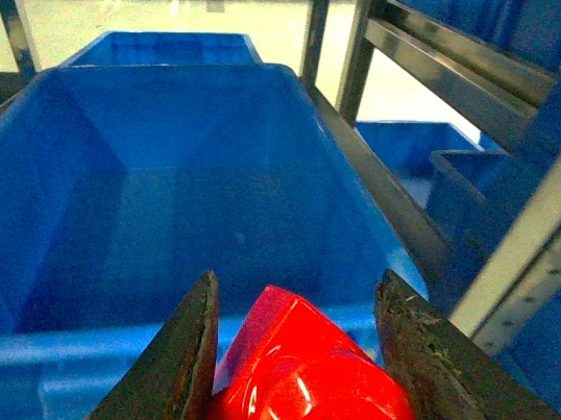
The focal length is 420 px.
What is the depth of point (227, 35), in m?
0.978
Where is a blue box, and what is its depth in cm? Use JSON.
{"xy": [116, 48], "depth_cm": 90.7}
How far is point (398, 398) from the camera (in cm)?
7.4
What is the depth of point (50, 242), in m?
0.484
